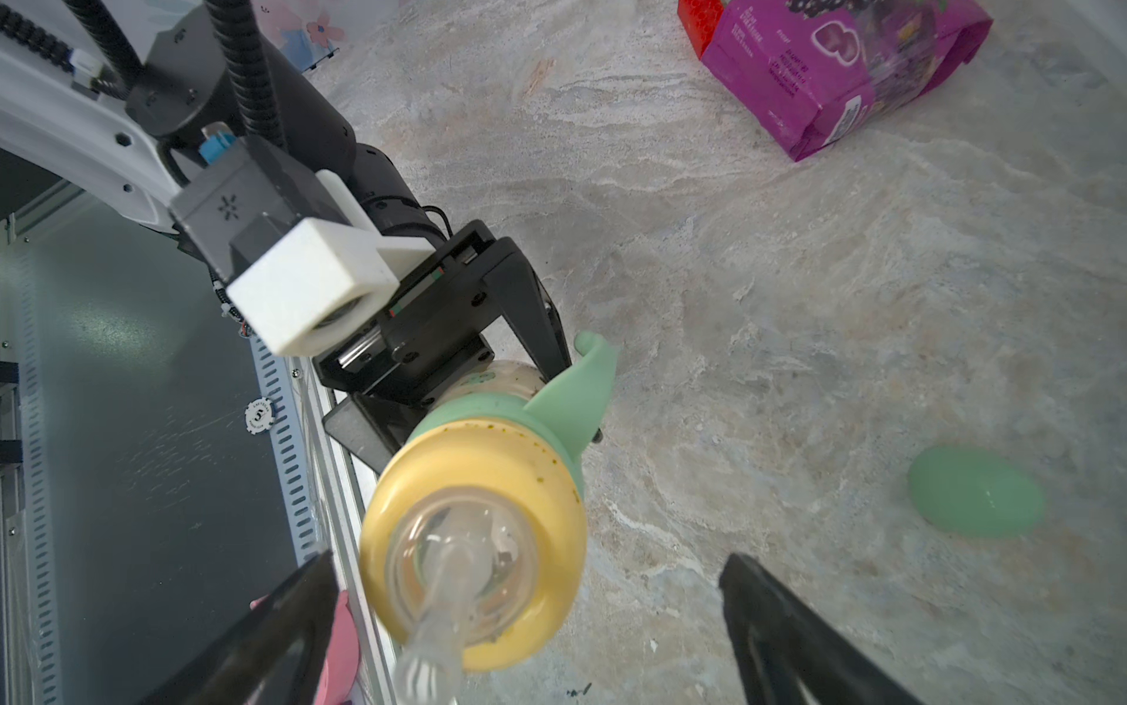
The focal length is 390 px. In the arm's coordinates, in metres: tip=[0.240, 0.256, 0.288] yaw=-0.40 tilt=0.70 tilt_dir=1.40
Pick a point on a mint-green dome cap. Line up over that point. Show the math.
Mint-green dome cap: pixel (976, 491)
Spot straight below the gripper: (541, 577)
Offset right in the image: about 0.256 m
Offset up in the image: about 0.003 m
Image right, in the arm's axes = (cos(yaw), sin(yaw)) = (cos(-0.40), sin(-0.40)) = (0.921, -0.389)
Image up, in the arm's axes = (-sin(yaw), cos(yaw)) = (0.389, 0.921)
Move = offset right * image right + offset up * image up = 0.256 * (0.921, -0.389) + 0.003 * (0.389, 0.921) = (0.237, -0.097) m
Target = tip + move = (0.240, 0.256) + (0.237, -0.097) = (0.477, 0.159) m
Length of the move = sqrt(0.237^2 + (-0.097)^2) = 0.256 m
Lined up before the move (within 0.02 m)? 0.256 >= 0.02, so no
